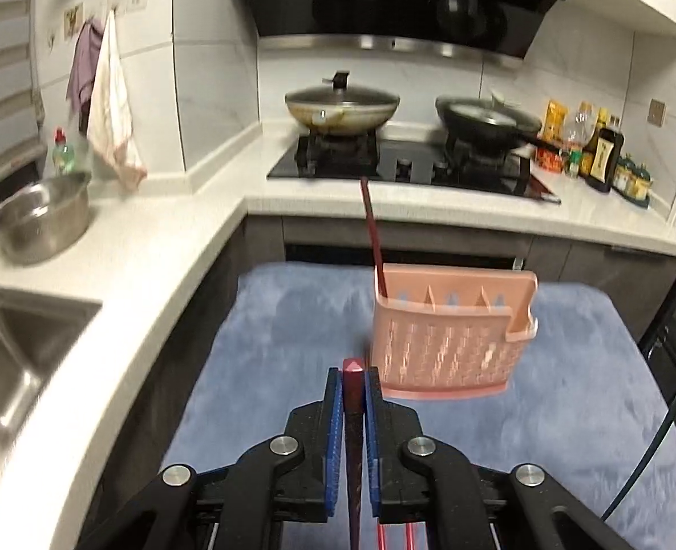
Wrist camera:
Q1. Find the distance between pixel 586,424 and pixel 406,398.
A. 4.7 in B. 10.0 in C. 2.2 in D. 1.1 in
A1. B

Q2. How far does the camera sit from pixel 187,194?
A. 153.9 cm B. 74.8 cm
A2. B

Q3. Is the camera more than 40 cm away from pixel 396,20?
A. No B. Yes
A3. B

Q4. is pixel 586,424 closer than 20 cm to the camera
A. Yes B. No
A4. B

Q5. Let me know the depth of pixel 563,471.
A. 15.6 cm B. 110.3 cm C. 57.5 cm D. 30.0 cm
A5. D

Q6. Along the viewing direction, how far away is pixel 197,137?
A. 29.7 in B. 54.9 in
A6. A

